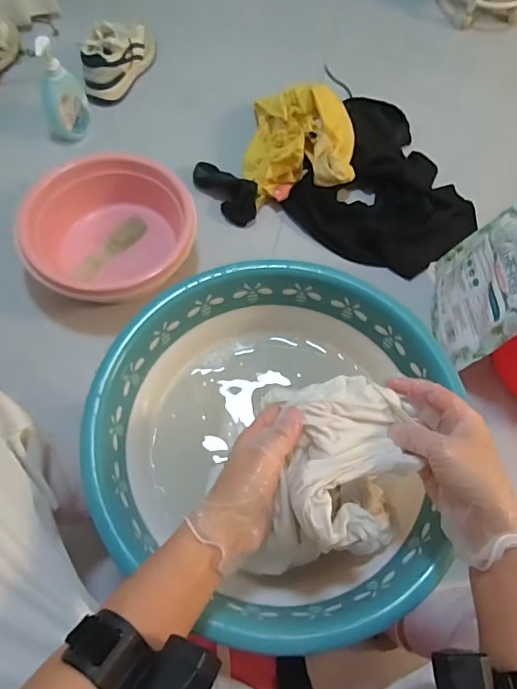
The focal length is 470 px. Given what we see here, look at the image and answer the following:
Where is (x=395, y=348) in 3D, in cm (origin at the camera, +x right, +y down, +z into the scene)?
(15.2, 0.5, 52.0)

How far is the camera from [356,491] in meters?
0.432

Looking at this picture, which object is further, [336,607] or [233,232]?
[233,232]

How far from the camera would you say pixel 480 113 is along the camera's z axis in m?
1.133

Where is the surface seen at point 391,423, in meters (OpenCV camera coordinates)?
(0.115, 0.069, 0.405)

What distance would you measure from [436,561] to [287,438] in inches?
6.93

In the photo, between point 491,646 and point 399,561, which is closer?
point 491,646

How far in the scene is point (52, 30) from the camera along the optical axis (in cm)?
123.2

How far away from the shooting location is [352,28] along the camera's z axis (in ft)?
5.198

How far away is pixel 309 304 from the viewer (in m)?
0.553

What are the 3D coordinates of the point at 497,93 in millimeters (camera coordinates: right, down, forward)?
(574, -602, 1137)

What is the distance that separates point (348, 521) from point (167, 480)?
0.215 meters

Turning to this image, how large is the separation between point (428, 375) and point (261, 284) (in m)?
0.206

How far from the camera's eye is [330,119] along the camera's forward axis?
1014mm

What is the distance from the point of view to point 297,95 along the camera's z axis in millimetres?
1034

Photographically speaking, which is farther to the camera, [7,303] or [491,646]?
[7,303]

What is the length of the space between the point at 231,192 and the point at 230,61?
4.020 ft

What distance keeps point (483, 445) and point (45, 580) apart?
36.9cm

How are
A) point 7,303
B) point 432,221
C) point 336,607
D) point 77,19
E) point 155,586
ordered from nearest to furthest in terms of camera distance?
point 155,586
point 336,607
point 432,221
point 7,303
point 77,19

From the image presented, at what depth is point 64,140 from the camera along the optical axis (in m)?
1.114

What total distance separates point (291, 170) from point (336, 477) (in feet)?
2.543

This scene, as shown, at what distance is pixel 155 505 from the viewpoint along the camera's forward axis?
0.489 metres

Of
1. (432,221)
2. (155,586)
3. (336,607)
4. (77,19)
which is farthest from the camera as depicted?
(77,19)
